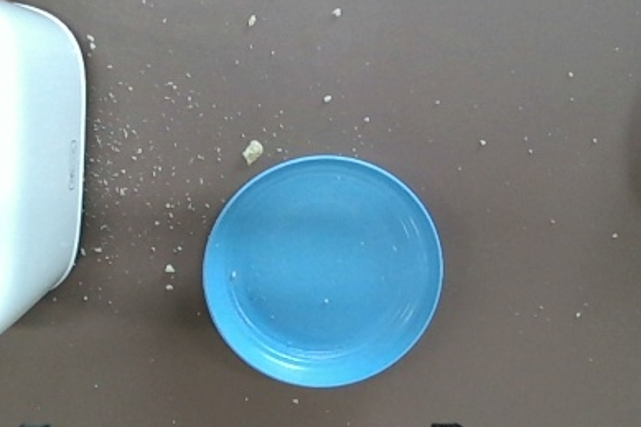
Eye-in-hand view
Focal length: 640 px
The physical width of the blue plate comes out to 199 mm.
In camera coordinates, the blue plate has a depth of 545 mm.
The depth of the white toaster is 372 mm.
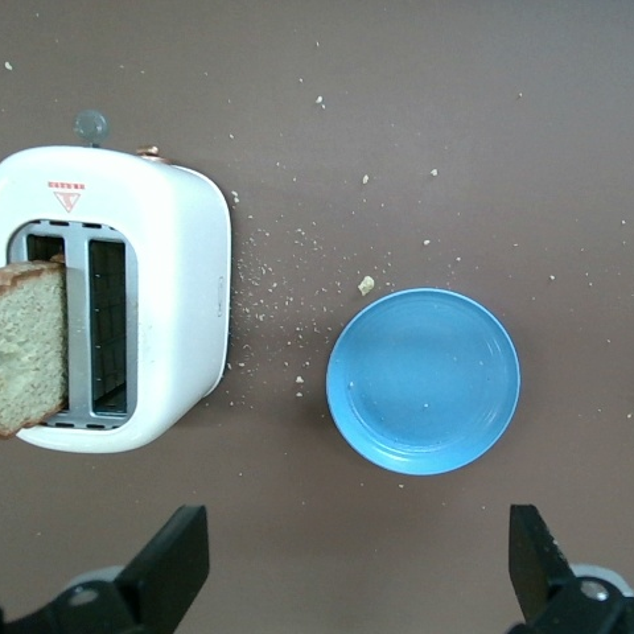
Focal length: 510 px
In camera coordinates, the blue plate has a depth of 541 mm.
